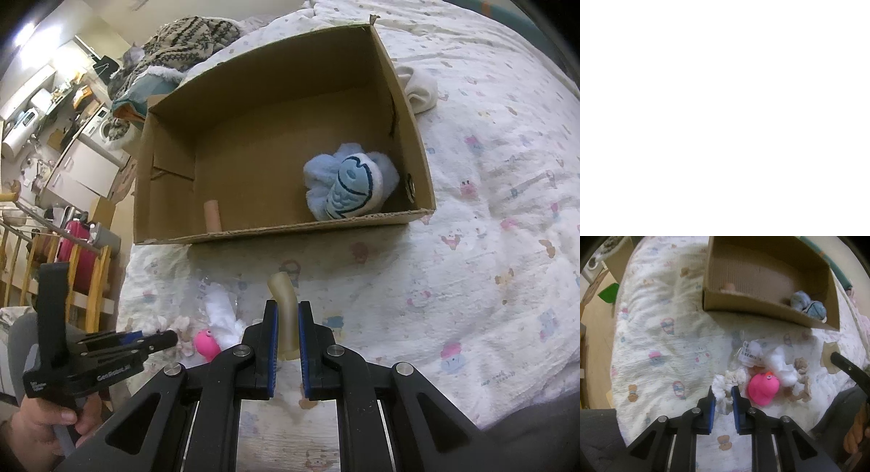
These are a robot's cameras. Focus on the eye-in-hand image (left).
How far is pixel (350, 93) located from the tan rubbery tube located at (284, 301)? As the crow flies, pixel (350, 93) to the tan rubbery tube located at (284, 301) is 25.2 centimeters.
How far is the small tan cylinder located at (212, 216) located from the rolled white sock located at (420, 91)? As the crow flies, the small tan cylinder located at (212, 216) to the rolled white sock located at (420, 91) is 31.5 centimeters.
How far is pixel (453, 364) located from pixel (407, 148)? As the crow flies, pixel (453, 364) to pixel (407, 148) is 17.6 centimeters.
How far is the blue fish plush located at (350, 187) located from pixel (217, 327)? As the crow flies, the blue fish plush located at (350, 187) to pixel (217, 327) is 16.1 centimeters.
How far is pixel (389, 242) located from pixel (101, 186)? As the crow flies, pixel (389, 242) to pixel (101, 186) is 290.2 centimeters.
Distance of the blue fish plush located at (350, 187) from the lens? Along the camera's viewing axis, the blue fish plush located at (350, 187) is 16.2 centimeters out.
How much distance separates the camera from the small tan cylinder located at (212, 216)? Along the camera's viewing axis, the small tan cylinder located at (212, 216) is 27.5 centimeters out.
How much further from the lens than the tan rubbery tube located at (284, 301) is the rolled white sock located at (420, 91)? Subtracting the depth of the tan rubbery tube located at (284, 301) from that of the rolled white sock located at (420, 91) gives 6.5 centimeters.
